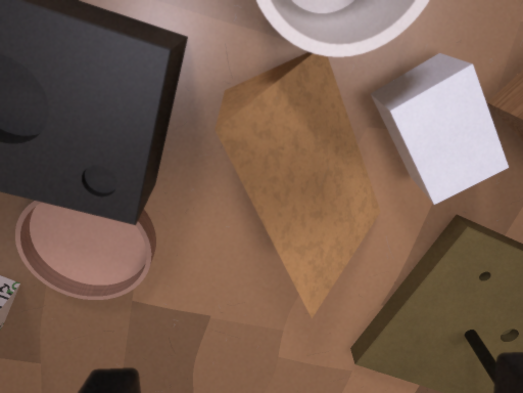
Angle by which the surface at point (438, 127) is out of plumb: 90°
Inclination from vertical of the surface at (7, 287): 0°
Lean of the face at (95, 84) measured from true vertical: 90°
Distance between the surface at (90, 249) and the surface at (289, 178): 11 cm
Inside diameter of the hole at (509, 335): 1 cm
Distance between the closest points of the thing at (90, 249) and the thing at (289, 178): 6 cm
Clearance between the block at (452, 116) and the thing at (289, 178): 1 cm
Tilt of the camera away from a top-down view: 28°
